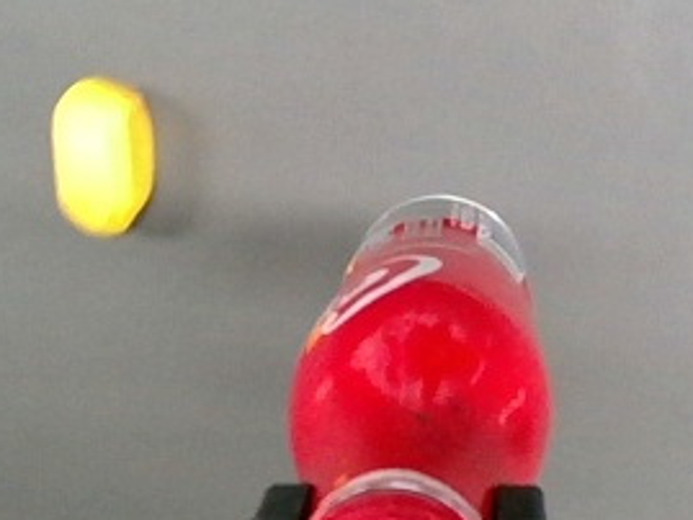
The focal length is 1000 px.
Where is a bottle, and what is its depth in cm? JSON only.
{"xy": [421, 387], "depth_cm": 16.2}
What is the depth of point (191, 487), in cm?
58.7
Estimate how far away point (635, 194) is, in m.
0.535
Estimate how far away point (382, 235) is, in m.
0.241
